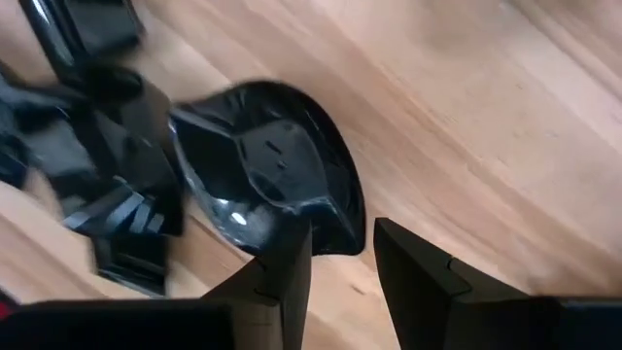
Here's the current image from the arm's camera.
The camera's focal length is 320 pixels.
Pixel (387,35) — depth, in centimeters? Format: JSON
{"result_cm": 13.4}
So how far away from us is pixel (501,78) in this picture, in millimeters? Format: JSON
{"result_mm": 129}
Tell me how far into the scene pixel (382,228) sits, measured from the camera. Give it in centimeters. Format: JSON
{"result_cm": 9.4}
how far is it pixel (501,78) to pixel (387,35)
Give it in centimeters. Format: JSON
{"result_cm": 5.0}
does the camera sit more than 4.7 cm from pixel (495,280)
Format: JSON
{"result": true}
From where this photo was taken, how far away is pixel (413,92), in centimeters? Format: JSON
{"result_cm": 14.0}
